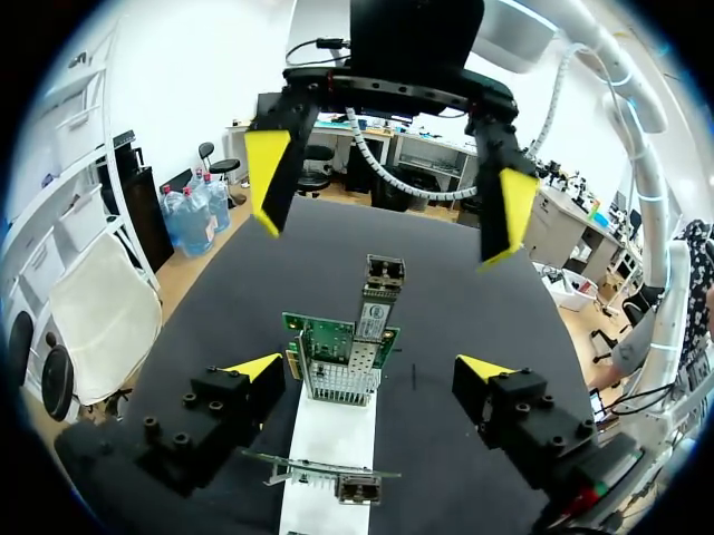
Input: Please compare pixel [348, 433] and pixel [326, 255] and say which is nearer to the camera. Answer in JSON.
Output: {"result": "pixel [348, 433]"}
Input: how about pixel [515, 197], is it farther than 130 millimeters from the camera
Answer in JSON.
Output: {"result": false}
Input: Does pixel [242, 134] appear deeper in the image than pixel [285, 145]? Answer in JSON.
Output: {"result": true}
